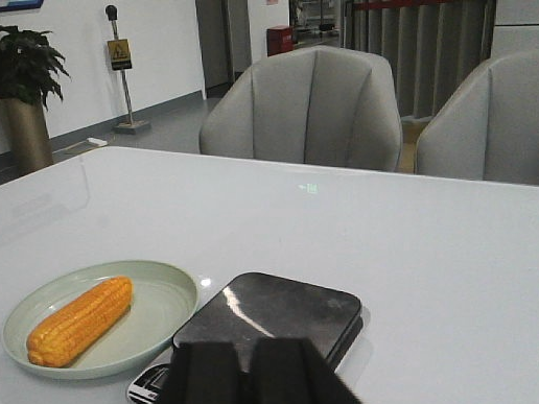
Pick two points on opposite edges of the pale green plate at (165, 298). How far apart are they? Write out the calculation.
Physical size ≈ 19.1 cm
Edge pixels: (5, 350), (197, 290)
Size in pixels = sqrt((197 - 5)^2 + (350 - 290)^2) = 201 px
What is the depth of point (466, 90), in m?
1.035
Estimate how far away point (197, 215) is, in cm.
79.6
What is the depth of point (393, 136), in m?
1.052
